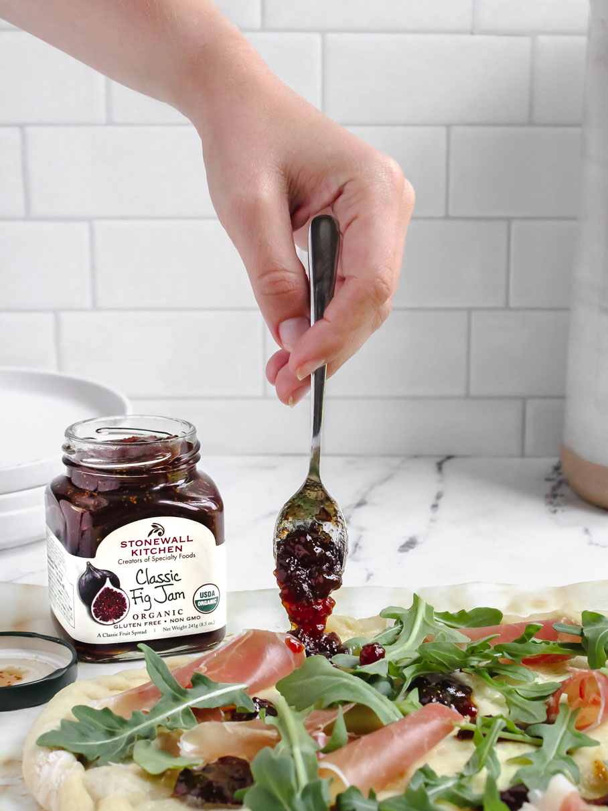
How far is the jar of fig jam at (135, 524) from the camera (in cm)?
82.8
